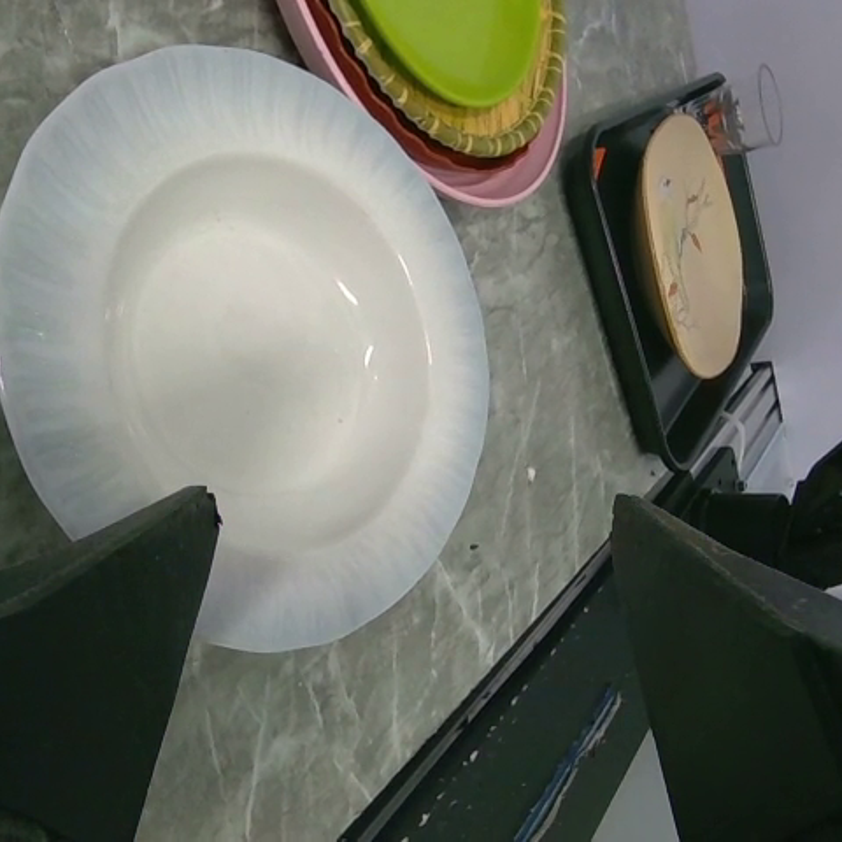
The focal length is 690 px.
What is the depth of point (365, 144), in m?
0.241
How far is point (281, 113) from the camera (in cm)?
21.5
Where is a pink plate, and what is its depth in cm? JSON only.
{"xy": [490, 188], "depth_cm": 31.7}
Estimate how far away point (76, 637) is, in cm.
9.3
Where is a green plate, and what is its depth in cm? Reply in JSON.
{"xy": [467, 48], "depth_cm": 30.4}
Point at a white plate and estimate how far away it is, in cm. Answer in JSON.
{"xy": [237, 311], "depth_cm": 23.2}
